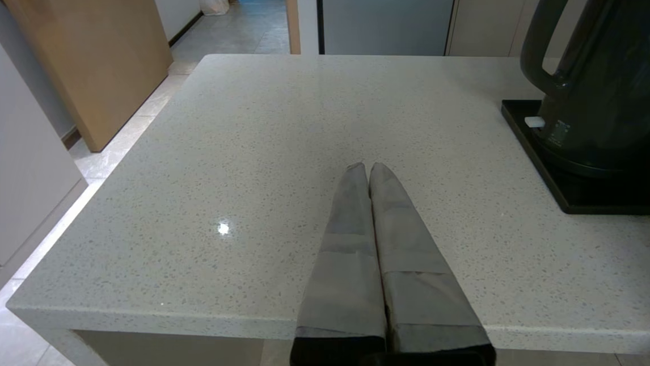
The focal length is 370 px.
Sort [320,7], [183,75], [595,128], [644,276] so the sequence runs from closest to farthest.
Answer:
[644,276]
[595,128]
[320,7]
[183,75]

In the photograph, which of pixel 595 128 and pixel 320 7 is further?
pixel 320 7

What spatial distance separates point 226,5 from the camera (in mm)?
4335

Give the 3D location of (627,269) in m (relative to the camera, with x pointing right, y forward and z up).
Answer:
(0.306, 0.355, -0.088)

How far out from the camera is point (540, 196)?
1.445 ft

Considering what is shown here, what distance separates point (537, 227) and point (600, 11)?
0.239 meters

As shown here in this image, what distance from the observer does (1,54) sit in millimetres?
1432

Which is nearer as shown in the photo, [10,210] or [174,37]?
[10,210]

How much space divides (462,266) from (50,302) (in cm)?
40.4

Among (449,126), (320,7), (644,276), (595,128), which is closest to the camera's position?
(644,276)

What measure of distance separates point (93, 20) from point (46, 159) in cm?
90.8

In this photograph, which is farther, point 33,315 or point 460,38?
point 460,38

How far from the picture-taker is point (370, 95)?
0.646 metres

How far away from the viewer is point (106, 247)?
0.397 m

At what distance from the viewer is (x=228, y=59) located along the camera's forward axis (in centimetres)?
78.9

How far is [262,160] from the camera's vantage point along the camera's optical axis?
506mm

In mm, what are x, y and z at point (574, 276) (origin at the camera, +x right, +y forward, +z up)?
(249, 351, -93)

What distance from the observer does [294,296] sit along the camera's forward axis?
344 millimetres

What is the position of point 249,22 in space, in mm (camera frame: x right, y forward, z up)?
(-813, 4002, 1719)

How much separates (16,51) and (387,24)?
1.728 metres

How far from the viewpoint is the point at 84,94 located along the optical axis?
202.5 cm

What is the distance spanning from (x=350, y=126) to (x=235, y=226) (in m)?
0.252

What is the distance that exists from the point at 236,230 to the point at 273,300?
10.3 centimetres
